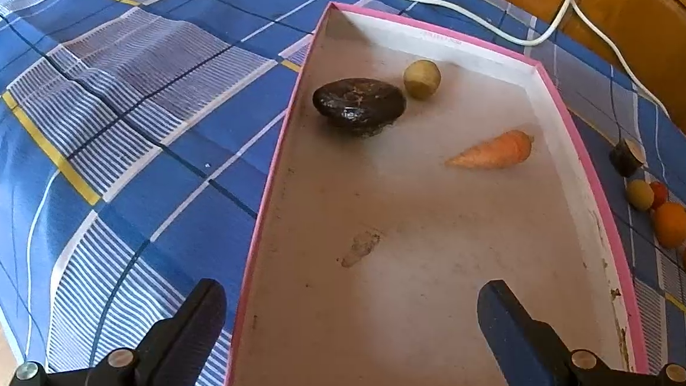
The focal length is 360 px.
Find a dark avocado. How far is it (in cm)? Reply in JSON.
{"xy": [358, 104], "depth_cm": 18.7}
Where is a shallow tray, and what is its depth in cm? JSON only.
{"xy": [259, 243], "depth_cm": 13.3}
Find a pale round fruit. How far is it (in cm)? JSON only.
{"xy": [639, 194], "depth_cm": 24.2}
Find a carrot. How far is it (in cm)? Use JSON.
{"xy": [493, 150], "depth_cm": 21.2}
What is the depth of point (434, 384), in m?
0.134
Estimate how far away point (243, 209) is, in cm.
16.8
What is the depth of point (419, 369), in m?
0.137
